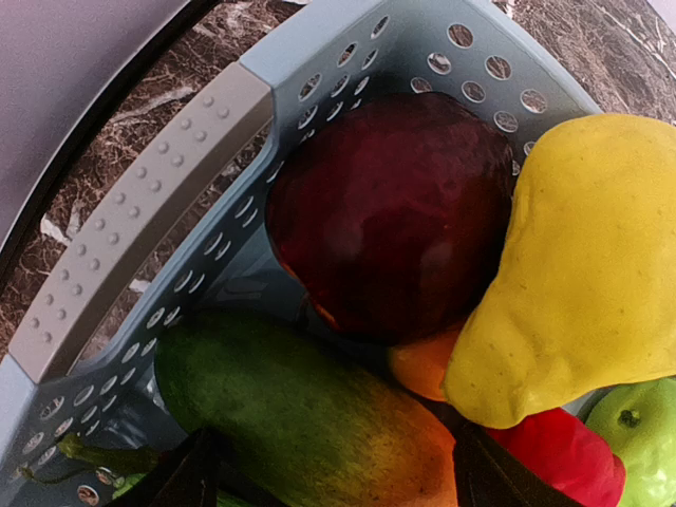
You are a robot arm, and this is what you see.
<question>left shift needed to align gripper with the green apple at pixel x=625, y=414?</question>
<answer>no</answer>
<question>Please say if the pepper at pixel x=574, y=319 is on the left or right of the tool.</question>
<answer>right</answer>
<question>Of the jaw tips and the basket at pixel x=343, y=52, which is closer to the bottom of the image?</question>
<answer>the jaw tips</answer>
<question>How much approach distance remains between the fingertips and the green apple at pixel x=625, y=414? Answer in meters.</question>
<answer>0.026</answer>
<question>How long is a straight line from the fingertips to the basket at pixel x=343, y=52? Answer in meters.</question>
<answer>0.104</answer>
